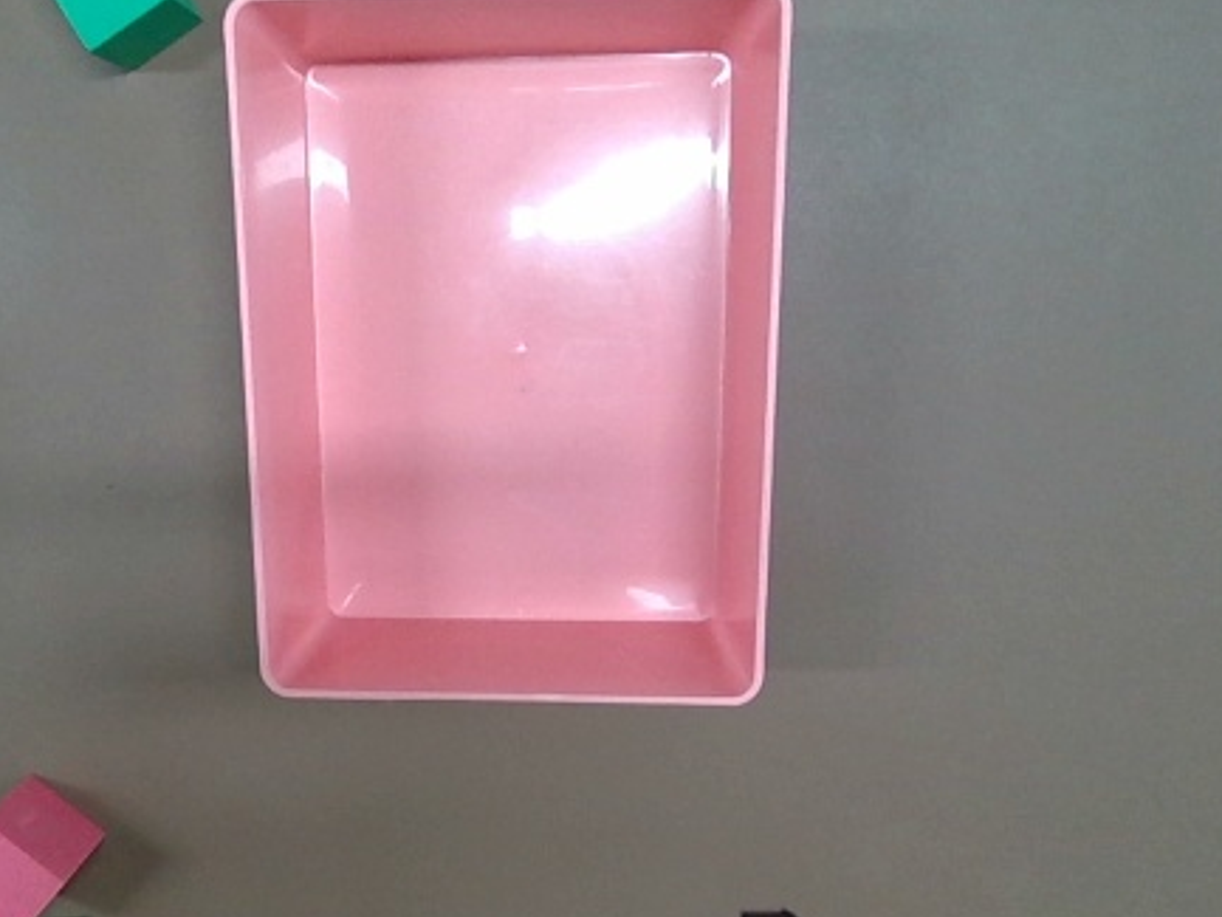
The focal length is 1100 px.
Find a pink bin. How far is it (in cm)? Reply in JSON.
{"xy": [506, 190], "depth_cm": 56.9}
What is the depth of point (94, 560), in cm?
63.6
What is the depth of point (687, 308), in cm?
57.3
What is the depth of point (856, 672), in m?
0.611
